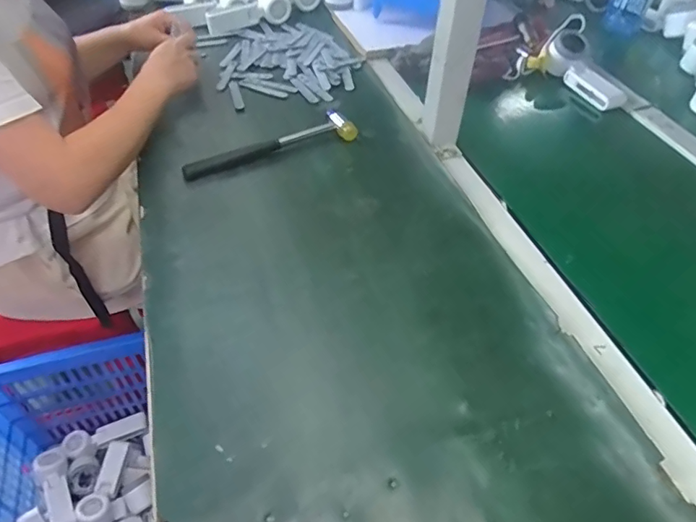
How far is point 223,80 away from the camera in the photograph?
829 millimetres

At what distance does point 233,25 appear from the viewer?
0.966 metres

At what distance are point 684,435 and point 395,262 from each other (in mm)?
316

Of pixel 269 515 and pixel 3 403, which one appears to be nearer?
pixel 269 515

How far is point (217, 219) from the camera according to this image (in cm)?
59.8

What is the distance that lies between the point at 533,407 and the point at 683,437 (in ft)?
0.436

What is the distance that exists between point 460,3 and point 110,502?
1.012 m

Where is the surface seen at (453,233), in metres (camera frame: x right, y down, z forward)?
(0.127, -0.033, 0.601)

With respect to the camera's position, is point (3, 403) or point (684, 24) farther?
point (684, 24)

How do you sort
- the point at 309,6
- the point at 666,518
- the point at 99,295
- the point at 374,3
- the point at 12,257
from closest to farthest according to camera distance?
the point at 666,518
the point at 12,257
the point at 99,295
the point at 374,3
the point at 309,6

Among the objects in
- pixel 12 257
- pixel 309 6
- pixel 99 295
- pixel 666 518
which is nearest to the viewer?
pixel 666 518

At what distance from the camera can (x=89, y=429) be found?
1.011 metres

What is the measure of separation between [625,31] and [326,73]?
2.060 feet

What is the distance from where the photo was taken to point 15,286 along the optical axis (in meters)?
0.754

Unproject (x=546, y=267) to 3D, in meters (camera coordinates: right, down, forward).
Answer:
(0.222, 0.008, 0.564)

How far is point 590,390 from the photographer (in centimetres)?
45.2

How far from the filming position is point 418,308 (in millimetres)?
530

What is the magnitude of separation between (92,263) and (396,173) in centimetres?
49.8

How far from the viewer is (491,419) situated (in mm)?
442

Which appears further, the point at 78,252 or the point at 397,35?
the point at 397,35

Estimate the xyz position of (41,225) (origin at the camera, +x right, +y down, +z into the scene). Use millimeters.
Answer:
(-443, -52, 695)

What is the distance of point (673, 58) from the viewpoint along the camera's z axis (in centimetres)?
96.3

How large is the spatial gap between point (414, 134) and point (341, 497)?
510 millimetres
